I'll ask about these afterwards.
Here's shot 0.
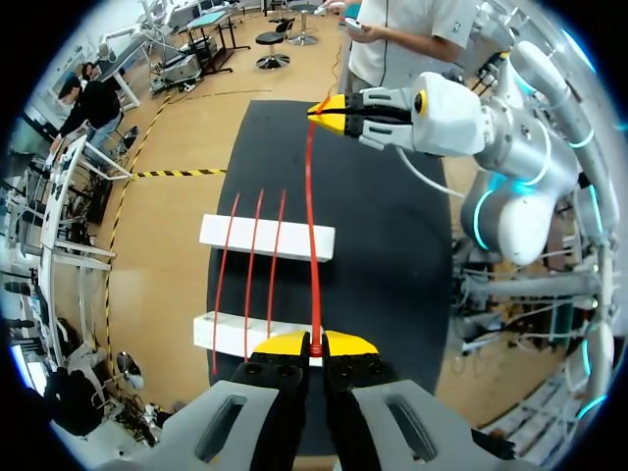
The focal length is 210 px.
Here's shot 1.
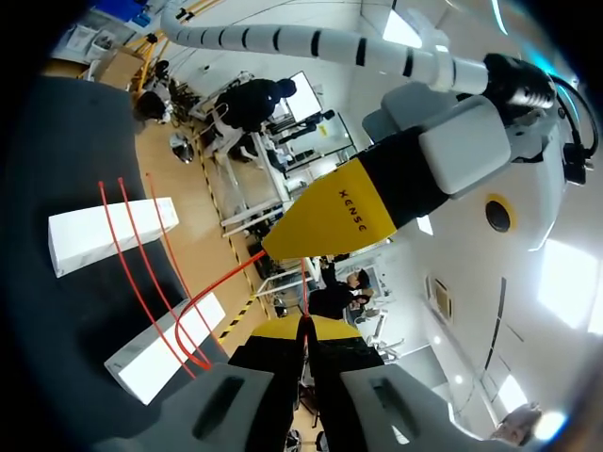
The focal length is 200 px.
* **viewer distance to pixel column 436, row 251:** 3.045 m.
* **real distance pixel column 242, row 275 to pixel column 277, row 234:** 2.107 m.
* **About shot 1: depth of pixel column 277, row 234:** 0.074 m.
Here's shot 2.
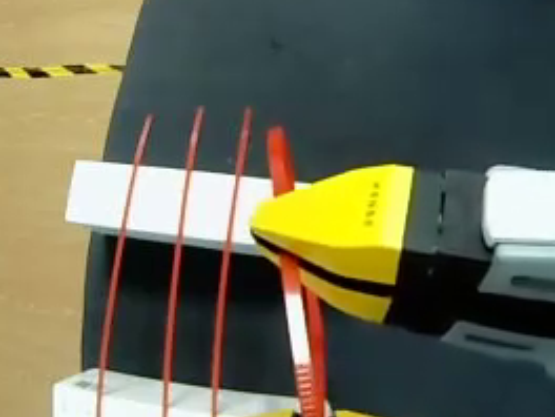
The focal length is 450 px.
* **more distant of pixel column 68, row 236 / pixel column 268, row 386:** Pixel column 68, row 236.
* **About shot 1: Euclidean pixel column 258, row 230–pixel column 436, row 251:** 3.076 m.
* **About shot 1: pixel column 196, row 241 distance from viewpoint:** 1.520 m.
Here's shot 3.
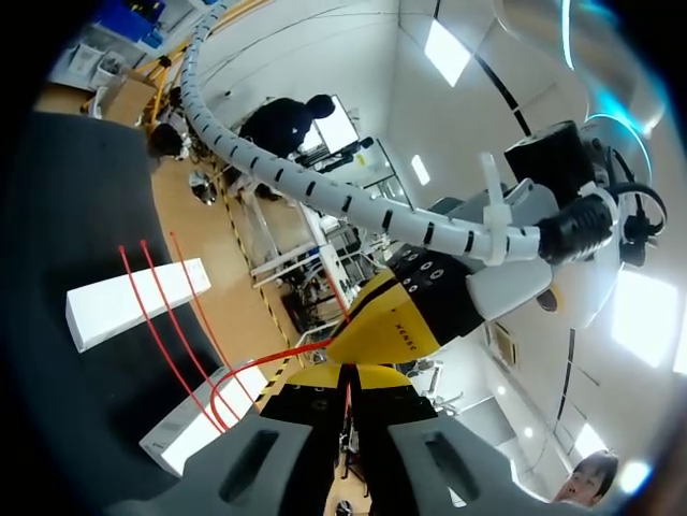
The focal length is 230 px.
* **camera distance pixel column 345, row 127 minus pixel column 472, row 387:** -2.420 m.
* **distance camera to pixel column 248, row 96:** 2.035 m.
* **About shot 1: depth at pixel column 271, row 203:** 1.842 m.
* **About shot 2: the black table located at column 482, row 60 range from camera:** 0.557 m.
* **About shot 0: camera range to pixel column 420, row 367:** 0.480 m.
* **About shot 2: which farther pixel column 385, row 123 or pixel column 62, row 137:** Pixel column 62, row 137.
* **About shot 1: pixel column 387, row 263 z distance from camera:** 4.567 m.
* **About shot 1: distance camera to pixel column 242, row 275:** 2.012 m.
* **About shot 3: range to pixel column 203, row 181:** 1.660 m.
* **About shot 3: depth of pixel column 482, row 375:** 4.376 m.
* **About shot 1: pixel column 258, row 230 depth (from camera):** 2.739 m.
